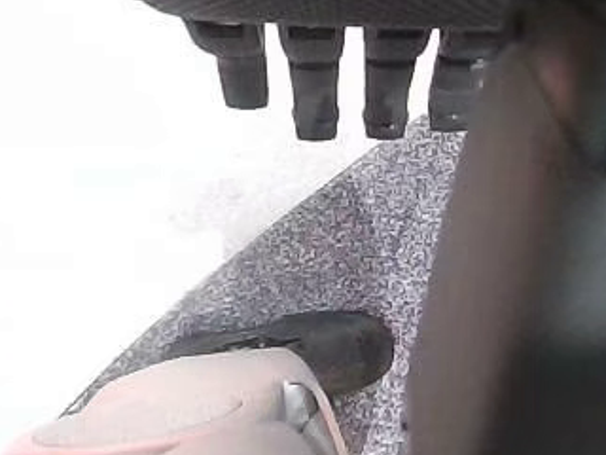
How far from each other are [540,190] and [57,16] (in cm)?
58.2

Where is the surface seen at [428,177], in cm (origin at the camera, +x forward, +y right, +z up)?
(54.1, 12.1, 4.8)

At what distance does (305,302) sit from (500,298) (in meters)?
0.468

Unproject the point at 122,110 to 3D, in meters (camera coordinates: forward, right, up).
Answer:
(0.546, -0.169, 0.111)

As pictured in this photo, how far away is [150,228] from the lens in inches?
21.37

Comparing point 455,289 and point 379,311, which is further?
point 379,311

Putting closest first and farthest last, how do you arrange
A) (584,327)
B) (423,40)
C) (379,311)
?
(584,327), (423,40), (379,311)

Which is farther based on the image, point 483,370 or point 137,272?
point 137,272

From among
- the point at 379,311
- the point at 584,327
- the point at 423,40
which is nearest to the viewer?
the point at 584,327

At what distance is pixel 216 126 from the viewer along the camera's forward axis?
1.806ft

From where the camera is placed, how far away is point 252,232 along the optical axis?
547 millimetres

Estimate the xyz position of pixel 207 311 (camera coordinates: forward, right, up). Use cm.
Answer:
(53.8, -8.5, -7.5)

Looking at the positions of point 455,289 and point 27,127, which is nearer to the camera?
point 455,289

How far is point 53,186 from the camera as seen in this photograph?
0.541 metres

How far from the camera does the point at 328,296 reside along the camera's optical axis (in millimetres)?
537

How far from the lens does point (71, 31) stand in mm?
548

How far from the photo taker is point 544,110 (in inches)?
2.56

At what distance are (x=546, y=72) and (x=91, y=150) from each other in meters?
0.532

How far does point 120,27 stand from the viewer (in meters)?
0.550

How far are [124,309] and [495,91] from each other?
0.509 m

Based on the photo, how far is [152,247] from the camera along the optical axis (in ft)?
1.779

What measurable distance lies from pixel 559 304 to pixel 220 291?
48.7 centimetres

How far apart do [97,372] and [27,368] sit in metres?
0.059
